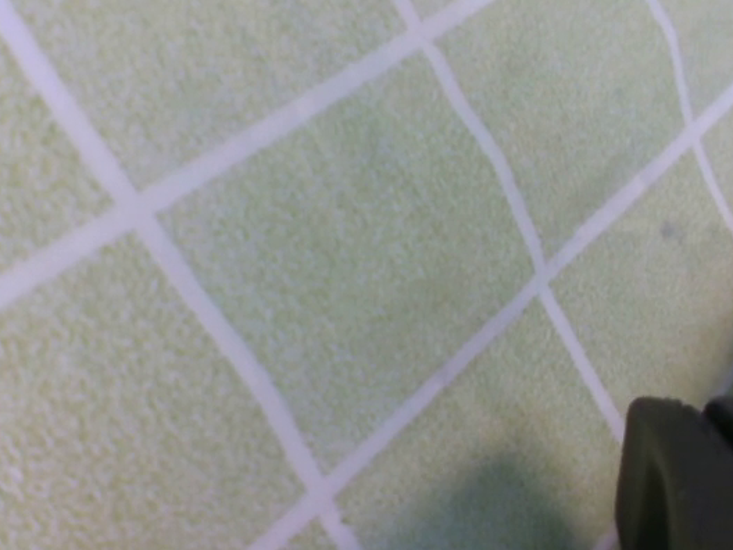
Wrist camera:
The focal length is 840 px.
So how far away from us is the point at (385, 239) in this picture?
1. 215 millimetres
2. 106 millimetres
2.
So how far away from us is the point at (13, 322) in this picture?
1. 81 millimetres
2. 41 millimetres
1.
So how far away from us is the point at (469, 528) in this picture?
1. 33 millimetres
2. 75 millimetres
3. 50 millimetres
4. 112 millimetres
4.
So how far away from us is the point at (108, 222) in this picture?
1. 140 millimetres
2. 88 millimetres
2.
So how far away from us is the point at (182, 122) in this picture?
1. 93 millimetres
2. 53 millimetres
1.
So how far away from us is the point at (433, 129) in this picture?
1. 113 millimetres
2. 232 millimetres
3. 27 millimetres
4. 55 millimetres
1.
